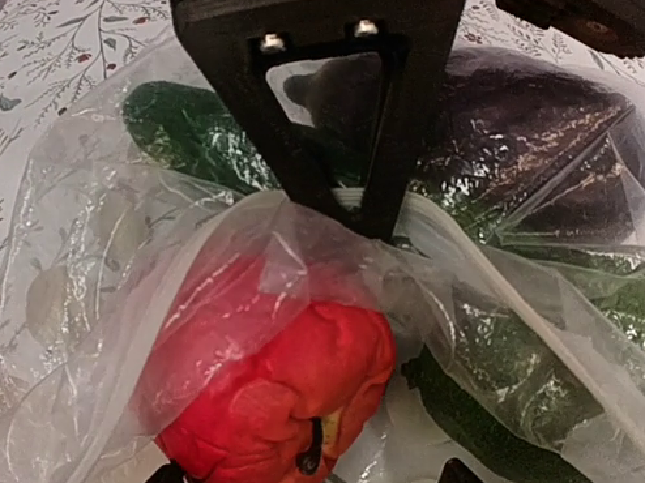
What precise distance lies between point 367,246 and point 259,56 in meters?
0.053

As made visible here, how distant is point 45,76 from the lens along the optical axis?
9.42 inches

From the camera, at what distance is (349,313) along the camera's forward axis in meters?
0.099

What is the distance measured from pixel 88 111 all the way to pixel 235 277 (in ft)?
0.588

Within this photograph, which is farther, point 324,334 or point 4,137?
point 4,137

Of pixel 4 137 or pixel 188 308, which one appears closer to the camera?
pixel 188 308

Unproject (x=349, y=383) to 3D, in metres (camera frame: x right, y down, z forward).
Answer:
(0.006, 0.031, 0.095)

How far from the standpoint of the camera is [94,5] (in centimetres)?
30.4

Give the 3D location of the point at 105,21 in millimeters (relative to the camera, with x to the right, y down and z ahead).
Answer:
(-163, -170, 283)

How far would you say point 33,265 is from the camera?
15.5cm

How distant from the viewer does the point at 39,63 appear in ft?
0.819

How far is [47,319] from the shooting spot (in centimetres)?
14.1

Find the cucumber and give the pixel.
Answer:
[615, 319]

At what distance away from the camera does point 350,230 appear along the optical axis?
116 mm

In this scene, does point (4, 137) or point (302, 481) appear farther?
point (4, 137)

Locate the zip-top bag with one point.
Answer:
[80, 325]

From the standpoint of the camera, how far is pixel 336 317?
9.6cm

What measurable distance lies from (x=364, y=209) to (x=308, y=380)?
0.047 metres
